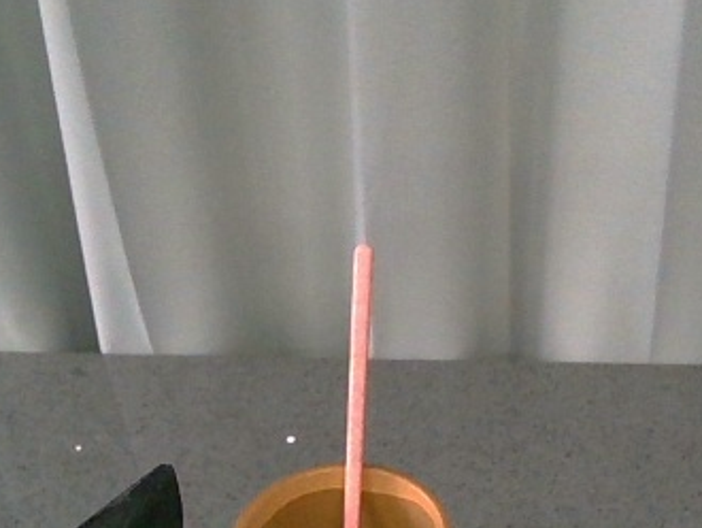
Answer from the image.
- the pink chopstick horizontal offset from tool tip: 4.2cm left
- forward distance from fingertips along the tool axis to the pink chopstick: 20.8cm
